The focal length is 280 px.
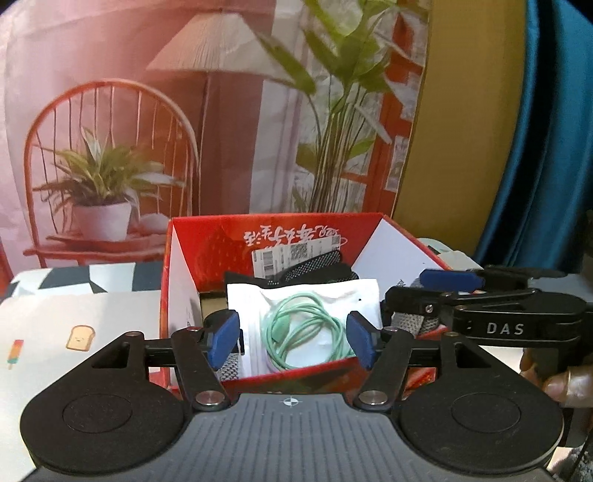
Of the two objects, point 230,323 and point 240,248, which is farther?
point 240,248

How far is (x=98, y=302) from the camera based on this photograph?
0.33 m

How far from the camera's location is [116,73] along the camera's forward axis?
0.34 meters

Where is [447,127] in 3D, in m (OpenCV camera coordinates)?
(0.398, -0.320, 0.584)

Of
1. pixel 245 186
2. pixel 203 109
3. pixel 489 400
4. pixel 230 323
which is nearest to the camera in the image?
pixel 489 400

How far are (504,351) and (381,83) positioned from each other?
0.58 metres

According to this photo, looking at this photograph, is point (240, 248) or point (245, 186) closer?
point (240, 248)

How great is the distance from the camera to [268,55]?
41.8cm

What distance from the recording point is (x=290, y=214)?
349 millimetres

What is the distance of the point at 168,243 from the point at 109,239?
14.16 inches

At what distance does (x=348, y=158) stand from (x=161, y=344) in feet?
1.92

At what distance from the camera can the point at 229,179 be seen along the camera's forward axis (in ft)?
1.75

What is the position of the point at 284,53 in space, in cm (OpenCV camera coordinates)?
(-1.6, -37.2, 42.4)

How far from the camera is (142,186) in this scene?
0.47 m

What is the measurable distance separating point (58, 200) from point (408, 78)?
32.00 inches

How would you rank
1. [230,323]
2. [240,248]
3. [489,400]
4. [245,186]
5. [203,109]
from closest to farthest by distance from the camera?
[489,400]
[230,323]
[240,248]
[203,109]
[245,186]

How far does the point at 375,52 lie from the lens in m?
0.46

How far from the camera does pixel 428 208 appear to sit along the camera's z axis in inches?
27.57

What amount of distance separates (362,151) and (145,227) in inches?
19.79

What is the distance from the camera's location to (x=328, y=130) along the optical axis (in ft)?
1.78

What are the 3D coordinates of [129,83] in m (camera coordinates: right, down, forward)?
(-0.287, -0.295, 0.359)

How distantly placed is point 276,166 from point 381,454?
557 mm
